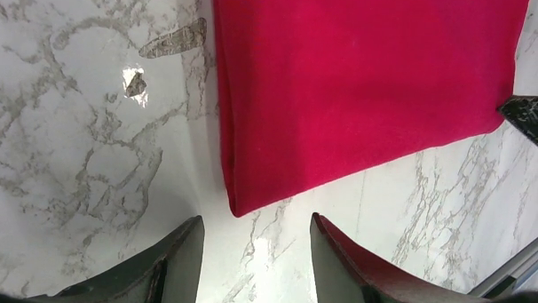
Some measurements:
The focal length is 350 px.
Input: Can you confirm the cloth seen at (355,67) lies to the right of the end effector?
Output: yes
Input: Is the cloth seen at (355,67) beyond where the jaws end up after a 8 cm advance along their pointing direction?
Output: no
